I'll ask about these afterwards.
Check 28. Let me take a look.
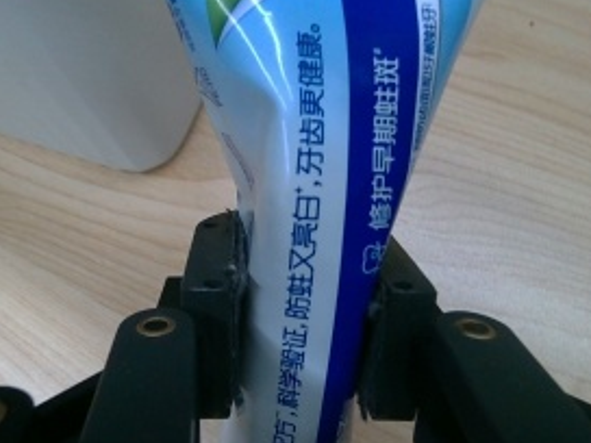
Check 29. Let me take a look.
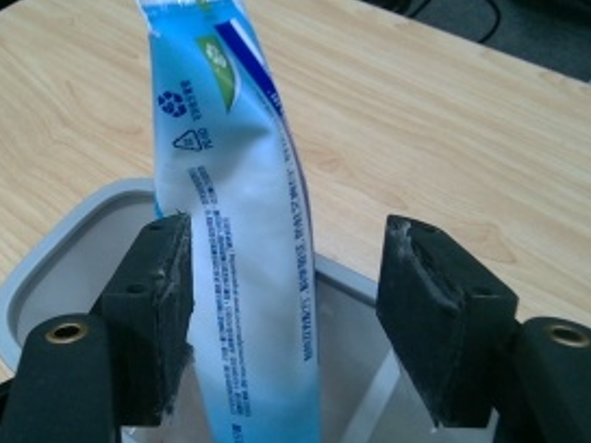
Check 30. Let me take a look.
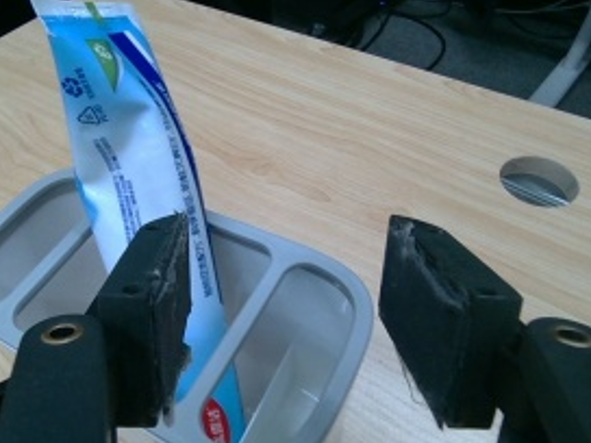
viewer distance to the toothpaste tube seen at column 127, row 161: 0.153 m.
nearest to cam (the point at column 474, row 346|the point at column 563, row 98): The point at column 474, row 346.
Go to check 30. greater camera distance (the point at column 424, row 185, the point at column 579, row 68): The point at column 579, row 68.
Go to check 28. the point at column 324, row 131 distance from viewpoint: 0.063 m.
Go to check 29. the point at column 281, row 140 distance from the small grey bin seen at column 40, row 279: 0.094 m.
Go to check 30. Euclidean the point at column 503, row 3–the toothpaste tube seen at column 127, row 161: 1.949 m.
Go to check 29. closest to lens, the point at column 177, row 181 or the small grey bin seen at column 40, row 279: The point at column 177, row 181.
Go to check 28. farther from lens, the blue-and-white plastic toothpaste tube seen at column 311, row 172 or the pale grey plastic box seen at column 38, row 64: The pale grey plastic box.
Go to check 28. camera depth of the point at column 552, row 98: 0.217 m.
